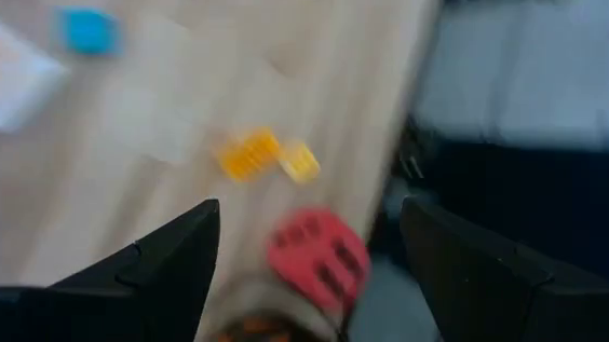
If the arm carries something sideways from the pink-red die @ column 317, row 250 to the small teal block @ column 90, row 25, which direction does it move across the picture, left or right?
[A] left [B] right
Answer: [A]
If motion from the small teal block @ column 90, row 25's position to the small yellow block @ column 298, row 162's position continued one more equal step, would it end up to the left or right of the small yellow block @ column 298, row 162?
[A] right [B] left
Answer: [A]
